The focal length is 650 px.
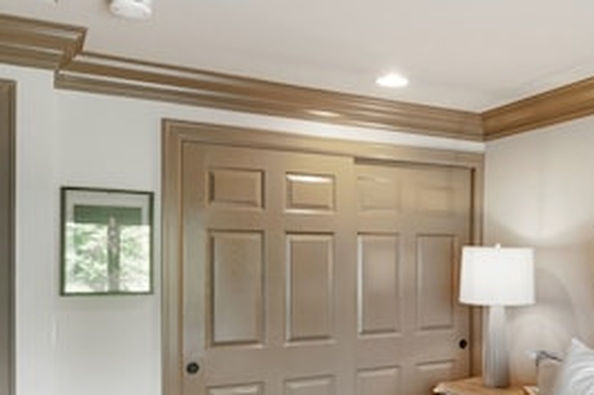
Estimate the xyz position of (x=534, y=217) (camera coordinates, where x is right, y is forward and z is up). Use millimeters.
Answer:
(1287, 3363, -105)

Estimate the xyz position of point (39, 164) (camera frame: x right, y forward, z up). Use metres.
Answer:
(-0.95, 2.79, 0.11)

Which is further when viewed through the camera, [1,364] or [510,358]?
[510,358]

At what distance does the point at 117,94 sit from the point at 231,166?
58cm

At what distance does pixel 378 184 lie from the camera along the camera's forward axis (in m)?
3.64

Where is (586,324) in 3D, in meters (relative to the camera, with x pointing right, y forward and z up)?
(1.42, 2.98, -0.62)

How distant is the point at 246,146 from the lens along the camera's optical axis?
11.1 ft

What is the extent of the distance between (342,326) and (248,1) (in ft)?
5.91

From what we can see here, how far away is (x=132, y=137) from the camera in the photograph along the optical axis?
10.4 ft

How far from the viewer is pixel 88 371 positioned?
9.94 feet

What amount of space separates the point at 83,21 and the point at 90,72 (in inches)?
17.7

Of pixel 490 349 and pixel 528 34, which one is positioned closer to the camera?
pixel 528 34

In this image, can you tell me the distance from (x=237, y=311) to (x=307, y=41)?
1.35m

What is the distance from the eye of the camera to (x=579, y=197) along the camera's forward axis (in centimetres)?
305

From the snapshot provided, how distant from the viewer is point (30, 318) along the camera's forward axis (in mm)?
2709

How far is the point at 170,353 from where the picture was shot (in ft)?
10.3

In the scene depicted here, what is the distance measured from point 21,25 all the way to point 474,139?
233cm

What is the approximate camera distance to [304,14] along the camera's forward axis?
2424mm

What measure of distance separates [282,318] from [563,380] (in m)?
1.71

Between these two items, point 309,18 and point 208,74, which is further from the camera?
point 208,74

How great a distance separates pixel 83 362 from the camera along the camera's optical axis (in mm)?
3025
